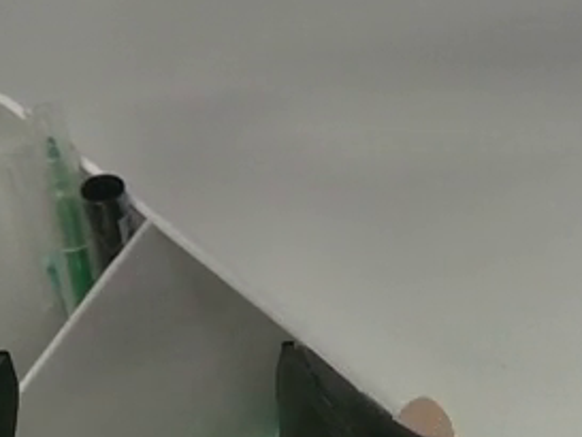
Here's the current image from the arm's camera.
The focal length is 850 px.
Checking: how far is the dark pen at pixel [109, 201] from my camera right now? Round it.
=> 17 cm
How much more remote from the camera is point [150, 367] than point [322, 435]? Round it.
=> 8 cm
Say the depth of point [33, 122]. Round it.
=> 18 cm
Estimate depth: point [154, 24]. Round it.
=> 37 cm
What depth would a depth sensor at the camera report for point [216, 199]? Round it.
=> 31 cm
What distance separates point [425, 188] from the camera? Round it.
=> 28 cm
